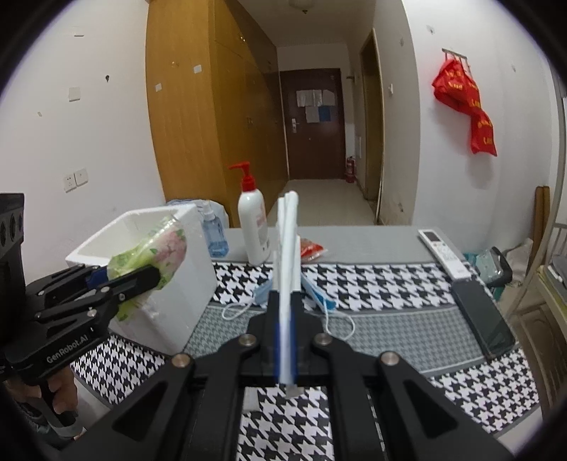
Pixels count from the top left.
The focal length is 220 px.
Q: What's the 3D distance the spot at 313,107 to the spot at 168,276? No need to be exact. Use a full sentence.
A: The straight-line distance between the spot at 313,107 and the spot at 168,276 is 3.8 m.
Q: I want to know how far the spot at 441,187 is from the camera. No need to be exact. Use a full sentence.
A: Relative to the camera, the spot at 441,187 sits at a depth of 1.1 m.
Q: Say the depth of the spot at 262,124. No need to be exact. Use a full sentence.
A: From the viewpoint of this photo, the spot at 262,124 is 2.2 m away.
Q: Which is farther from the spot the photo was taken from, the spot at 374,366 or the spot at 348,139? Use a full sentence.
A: Between the spot at 374,366 and the spot at 348,139, the greater distance from the camera belongs to the spot at 348,139.
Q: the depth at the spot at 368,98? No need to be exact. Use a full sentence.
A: From the viewpoint of this photo, the spot at 368,98 is 2.0 m away.
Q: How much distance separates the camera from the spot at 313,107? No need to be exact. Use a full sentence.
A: Along the camera's viewing axis, the spot at 313,107 is 3.1 m out.
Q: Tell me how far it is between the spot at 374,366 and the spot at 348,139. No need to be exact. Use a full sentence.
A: The vector from the spot at 374,366 to the spot at 348,139 has a length of 3.8 m.
